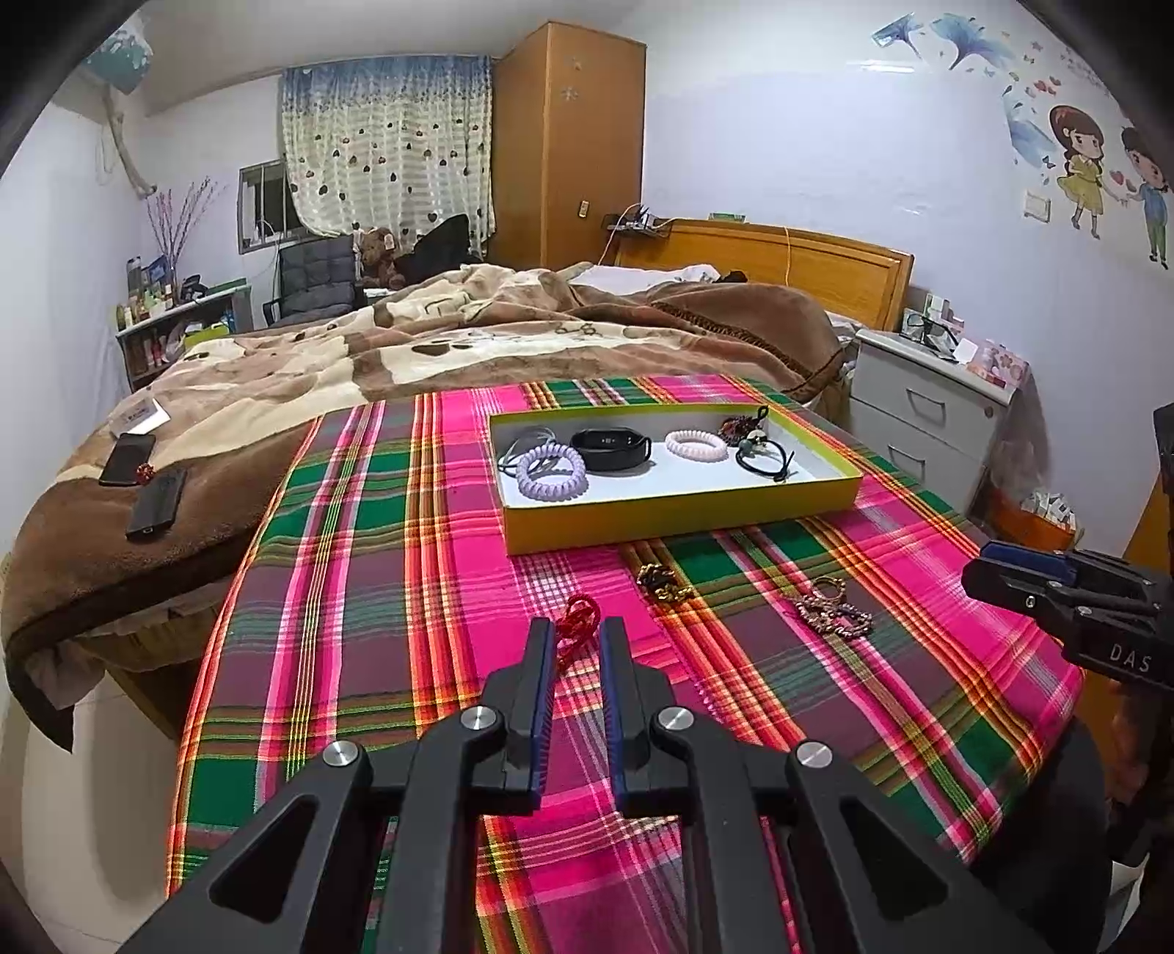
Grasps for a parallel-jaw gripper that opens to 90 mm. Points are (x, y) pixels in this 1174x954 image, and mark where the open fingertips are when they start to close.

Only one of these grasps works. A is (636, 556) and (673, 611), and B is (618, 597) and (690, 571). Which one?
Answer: B

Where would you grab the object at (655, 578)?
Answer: [[628, 597], [682, 574]]

